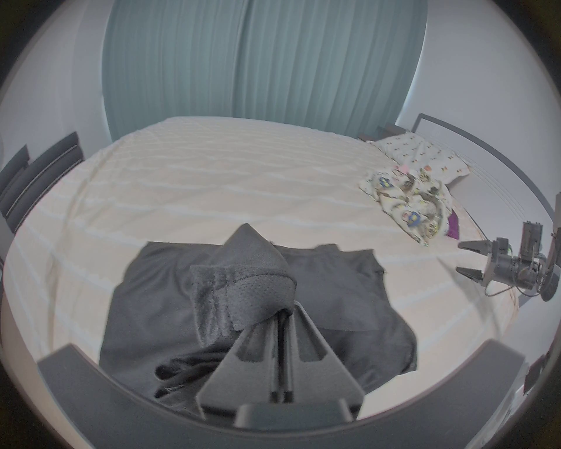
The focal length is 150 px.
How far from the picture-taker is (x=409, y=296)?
185mm

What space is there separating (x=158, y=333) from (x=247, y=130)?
0.792 metres

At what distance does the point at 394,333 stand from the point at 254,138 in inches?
28.10

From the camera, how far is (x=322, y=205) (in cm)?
30.7

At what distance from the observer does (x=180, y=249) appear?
17.4 cm

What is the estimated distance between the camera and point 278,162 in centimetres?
42.9

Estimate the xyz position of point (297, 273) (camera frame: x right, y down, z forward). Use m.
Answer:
(0.021, 0.060, 0.180)

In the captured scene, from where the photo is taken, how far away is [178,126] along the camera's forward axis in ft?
2.141

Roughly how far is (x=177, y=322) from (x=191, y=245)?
0.328 feet

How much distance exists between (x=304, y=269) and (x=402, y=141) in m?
1.304

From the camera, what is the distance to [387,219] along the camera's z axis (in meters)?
0.320

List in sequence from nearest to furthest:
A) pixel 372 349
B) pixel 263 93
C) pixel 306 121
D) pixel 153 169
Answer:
1. pixel 372 349
2. pixel 153 169
3. pixel 263 93
4. pixel 306 121

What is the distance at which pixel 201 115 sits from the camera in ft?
3.758

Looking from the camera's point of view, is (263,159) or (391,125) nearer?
(263,159)

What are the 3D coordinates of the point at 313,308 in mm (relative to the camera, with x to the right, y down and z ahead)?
(35, 90, 149)

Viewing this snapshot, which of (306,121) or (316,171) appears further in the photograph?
(306,121)

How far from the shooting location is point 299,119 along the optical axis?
1.226m

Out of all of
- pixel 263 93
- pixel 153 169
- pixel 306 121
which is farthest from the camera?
pixel 306 121

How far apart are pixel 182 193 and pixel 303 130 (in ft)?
2.849

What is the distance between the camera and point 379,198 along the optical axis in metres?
0.368

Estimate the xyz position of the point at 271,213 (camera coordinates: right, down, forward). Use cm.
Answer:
(-1.6, -2.0, 26.7)

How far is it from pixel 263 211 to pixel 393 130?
1.602 m

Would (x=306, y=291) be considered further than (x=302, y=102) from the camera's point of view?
No
